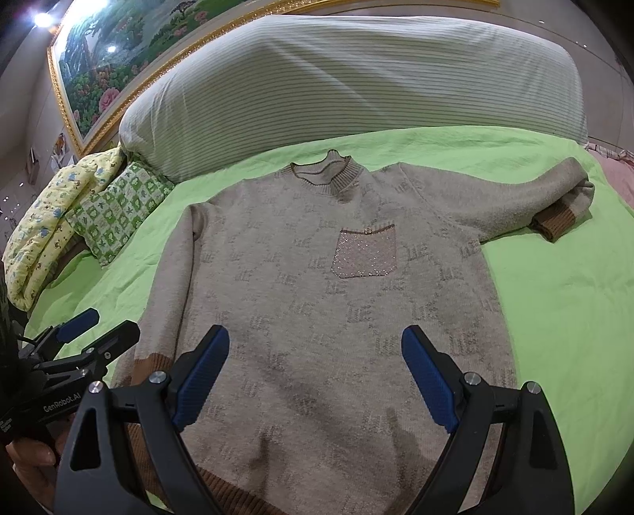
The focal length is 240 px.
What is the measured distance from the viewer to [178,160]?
595mm

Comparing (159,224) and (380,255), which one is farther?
(159,224)

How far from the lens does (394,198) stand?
301 mm

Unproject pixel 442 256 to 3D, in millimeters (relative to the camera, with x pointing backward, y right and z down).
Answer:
(-214, 126, -2)

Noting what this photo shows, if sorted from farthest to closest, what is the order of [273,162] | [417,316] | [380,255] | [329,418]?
[273,162]
[380,255]
[417,316]
[329,418]

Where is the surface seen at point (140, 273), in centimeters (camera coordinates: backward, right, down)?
(-40.4, -35.1, 3.0)

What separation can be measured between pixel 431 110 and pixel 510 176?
0.251 m

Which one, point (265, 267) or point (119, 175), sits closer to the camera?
point (265, 267)

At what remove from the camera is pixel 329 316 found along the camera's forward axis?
0.739ft

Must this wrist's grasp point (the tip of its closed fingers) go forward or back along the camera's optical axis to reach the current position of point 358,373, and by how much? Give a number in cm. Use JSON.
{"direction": "forward", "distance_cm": 4.3}

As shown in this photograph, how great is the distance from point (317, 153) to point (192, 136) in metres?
0.355

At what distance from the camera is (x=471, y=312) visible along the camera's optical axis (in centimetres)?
16.3

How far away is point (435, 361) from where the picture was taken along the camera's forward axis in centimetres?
8.2

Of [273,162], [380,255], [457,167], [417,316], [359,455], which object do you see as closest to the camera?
[359,455]

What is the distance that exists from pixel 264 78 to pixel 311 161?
0.231 m

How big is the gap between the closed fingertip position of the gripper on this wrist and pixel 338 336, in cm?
8.4

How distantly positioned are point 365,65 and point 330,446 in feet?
1.987

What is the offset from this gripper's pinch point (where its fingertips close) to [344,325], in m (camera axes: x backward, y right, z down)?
(-0.083, 0.027, 0.023)

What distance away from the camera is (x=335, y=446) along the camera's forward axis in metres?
0.132

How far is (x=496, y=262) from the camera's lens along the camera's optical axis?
192 mm

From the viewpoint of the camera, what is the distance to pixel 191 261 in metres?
0.332

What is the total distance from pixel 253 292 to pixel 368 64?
0.500 meters

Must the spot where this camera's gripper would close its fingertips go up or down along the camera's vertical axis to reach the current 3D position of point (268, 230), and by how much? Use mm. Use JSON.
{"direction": "up", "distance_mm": 77}

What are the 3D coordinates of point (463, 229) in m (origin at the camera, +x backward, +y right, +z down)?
(-0.227, 0.162, -0.032)

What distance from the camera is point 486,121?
0.396 metres

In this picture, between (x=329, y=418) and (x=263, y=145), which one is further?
(x=263, y=145)

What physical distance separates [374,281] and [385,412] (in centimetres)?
12.9
